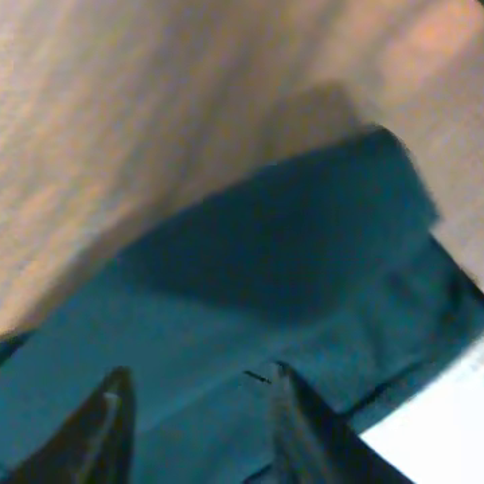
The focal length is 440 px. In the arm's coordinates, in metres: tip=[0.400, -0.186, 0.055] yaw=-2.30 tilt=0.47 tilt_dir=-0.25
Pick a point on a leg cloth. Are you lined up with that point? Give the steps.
Leg cloth: pixel (284, 269)
Spot straight below the gripper: (239, 334)
Offset right in the picture ~ 0.016 m
Offset up in the picture ~ 0.024 m
Picture right, in the arm's axes = (cos(yaw), sin(yaw)) = (cos(-2.30), sin(-2.30)) = (-0.666, -0.746)
Picture up, in the arm's axes = (-sin(yaw), cos(yaw)) = (0.746, -0.666)
Move = offset right * picture right + offset up * picture up = 0.016 * (-0.666, -0.746) + 0.024 * (0.746, -0.666) = (0.007, -0.028) m
Target = tip + move = (0.400, -0.186) + (0.007, -0.028) = (0.407, -0.214) m
Distance to move = sqrt(0.007**2 + (-0.028)**2) = 0.029 m
Lined up (within 0.02 m)? 0.029 >= 0.02, so no
